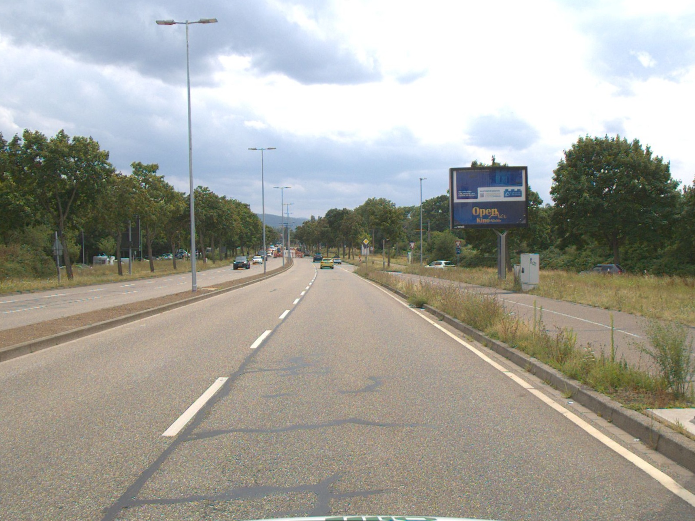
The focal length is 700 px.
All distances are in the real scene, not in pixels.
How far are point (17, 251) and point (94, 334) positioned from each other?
4792cm

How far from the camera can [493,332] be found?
501 inches

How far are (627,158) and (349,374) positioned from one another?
183 feet

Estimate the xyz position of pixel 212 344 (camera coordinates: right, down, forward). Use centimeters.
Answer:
(-235, 138, 1215)

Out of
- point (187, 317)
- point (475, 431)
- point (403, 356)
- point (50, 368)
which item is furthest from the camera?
point (187, 317)

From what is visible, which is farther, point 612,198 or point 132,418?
point 612,198

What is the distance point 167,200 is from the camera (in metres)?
74.1

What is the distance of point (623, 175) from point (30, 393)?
57.6m

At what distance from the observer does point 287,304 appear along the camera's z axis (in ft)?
72.6

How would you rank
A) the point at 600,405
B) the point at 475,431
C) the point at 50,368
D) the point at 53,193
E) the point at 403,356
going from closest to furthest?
the point at 475,431 → the point at 600,405 → the point at 50,368 → the point at 403,356 → the point at 53,193

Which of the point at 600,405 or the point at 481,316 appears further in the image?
the point at 481,316

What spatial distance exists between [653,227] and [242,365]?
56509 mm

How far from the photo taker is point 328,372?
9225 millimetres

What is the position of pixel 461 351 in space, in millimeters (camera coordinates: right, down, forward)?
(1848, 1411, 11415)

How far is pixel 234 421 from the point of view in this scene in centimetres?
651

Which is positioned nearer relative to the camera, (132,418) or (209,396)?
(132,418)

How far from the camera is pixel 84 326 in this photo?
13368 mm

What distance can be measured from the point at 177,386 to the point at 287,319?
8.84 meters

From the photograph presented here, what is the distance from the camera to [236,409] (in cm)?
693

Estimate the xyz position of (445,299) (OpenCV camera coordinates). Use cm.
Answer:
(263, 99, 1873)

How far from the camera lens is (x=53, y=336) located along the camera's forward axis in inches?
466

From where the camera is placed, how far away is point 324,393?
7.85 meters

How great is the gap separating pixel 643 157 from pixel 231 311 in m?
49.9
